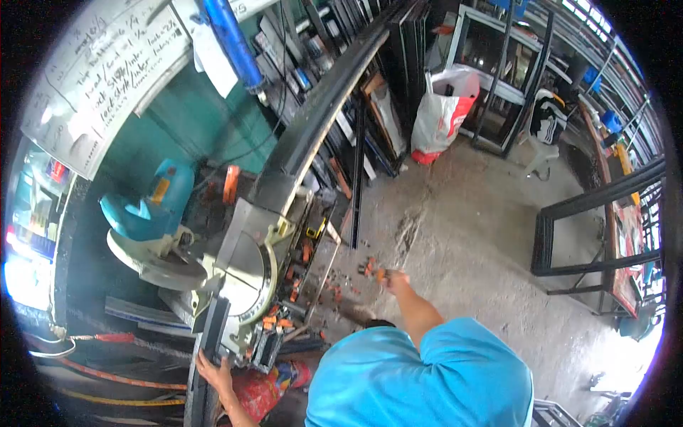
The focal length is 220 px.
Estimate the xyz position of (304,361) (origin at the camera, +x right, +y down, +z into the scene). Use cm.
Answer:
(-23.7, 86.1, 119.5)

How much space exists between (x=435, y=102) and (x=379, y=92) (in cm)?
39.5

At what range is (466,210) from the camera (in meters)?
1.425

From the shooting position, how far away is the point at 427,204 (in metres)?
1.497

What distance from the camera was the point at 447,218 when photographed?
144.4 centimetres

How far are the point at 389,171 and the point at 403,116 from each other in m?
0.471

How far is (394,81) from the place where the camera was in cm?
135.2

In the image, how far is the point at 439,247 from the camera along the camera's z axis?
1.397 meters

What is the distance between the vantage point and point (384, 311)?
129.5 centimetres

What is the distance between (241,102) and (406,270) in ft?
4.526

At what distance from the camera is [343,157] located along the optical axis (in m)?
1.334

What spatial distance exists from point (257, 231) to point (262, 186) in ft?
0.493

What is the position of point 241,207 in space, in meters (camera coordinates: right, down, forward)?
(-0.294, -0.057, 0.601)

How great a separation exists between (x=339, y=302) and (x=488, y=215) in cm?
127.6

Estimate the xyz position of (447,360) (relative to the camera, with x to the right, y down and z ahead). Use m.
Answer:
(0.124, 0.156, 0.198)

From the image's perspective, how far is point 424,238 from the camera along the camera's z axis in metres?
1.434

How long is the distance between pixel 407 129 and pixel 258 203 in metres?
1.351

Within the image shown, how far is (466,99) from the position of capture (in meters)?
0.926
